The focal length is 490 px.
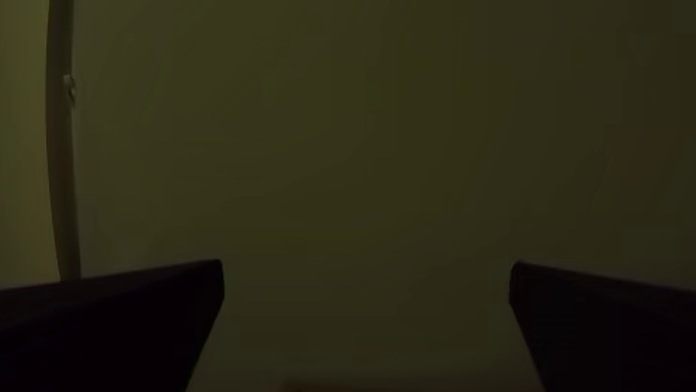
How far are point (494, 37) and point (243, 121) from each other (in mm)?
326

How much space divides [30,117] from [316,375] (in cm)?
62.1

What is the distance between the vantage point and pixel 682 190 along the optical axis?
1.622 feet

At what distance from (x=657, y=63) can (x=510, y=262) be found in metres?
0.30

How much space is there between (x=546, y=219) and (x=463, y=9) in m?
0.27

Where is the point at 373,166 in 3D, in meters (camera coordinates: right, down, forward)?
(0.031, -0.035, 0.576)

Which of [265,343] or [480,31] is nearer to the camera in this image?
[480,31]

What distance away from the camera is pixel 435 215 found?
569 millimetres

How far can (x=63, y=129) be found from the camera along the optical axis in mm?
687

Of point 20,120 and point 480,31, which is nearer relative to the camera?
point 480,31

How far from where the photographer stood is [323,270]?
61.1 centimetres

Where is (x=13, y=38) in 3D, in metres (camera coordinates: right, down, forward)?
(-0.600, -0.261, 0.678)

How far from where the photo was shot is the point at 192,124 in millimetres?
623

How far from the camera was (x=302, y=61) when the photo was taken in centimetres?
57.6

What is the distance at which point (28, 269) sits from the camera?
2.446ft

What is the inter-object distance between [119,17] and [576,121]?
63.9 cm

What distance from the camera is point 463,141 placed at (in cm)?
54.8

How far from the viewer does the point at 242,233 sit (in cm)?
62.9

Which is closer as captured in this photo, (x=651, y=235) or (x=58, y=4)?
(x=651, y=235)

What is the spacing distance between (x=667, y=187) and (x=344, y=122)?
1.336 feet

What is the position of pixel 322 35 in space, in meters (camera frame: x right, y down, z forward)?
(-0.032, -0.193, 0.565)
